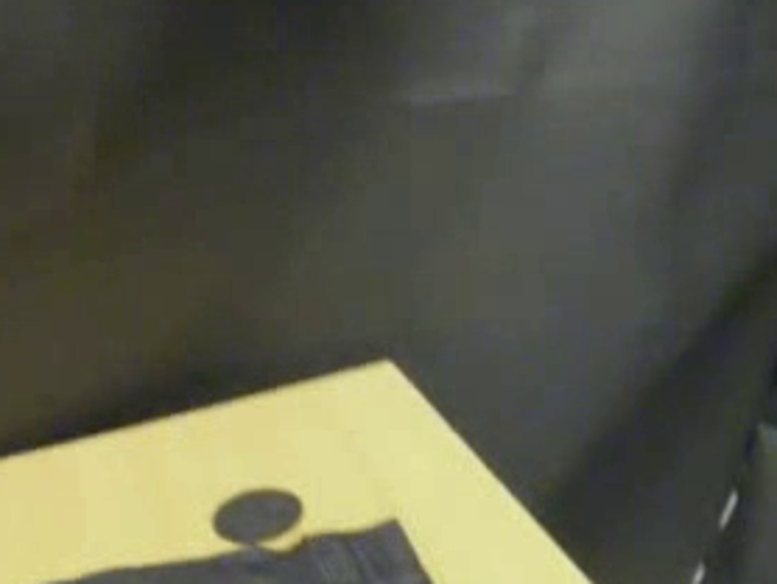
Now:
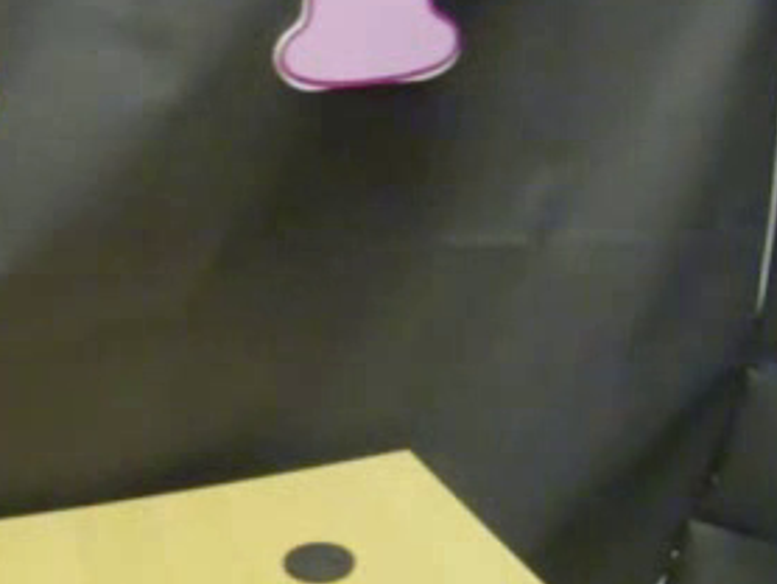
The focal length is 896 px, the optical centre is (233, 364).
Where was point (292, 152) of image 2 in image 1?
[173, 7]
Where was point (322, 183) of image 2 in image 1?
[225, 41]
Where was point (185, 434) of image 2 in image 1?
[106, 368]
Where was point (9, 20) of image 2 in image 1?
out of view
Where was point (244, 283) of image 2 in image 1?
[141, 176]
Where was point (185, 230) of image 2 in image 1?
[52, 118]
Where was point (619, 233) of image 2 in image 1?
[623, 78]
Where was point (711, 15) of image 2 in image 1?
out of view
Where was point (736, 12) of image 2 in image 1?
out of view
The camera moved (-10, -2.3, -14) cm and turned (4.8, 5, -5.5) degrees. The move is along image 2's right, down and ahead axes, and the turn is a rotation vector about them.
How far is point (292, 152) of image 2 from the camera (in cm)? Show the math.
Same point in image 1: (173, 7)
Lens distortion: too large to triangulate
Depth: about 63.9 cm
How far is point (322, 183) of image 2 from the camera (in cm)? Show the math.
Same point in image 1: (225, 41)
Lens distortion: too large to triangulate
Depth: about 65.8 cm
